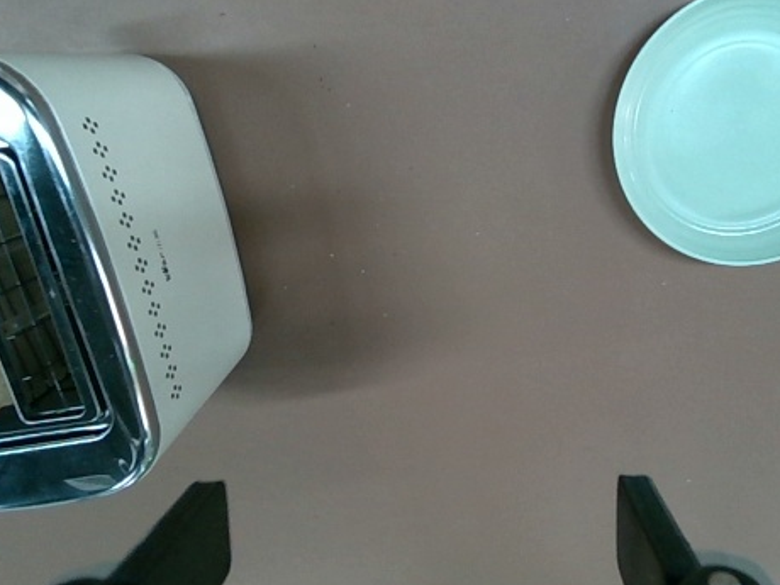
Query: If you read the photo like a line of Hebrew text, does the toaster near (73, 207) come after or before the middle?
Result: After
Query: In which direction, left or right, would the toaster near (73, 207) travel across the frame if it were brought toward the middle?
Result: Right
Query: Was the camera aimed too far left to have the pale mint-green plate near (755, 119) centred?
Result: Yes
